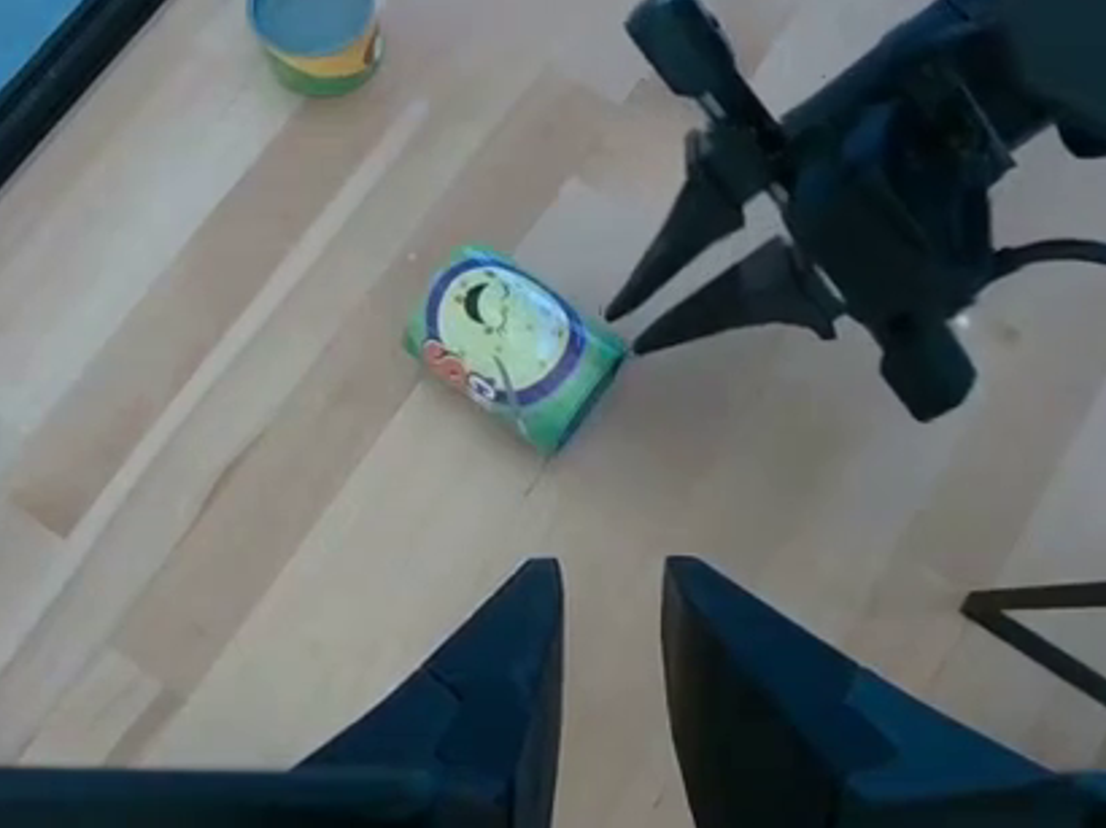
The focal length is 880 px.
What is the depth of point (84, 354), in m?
0.432
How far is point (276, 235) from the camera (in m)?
0.447
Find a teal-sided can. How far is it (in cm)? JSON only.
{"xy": [500, 335], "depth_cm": 37.1}
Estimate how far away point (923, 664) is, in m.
0.403
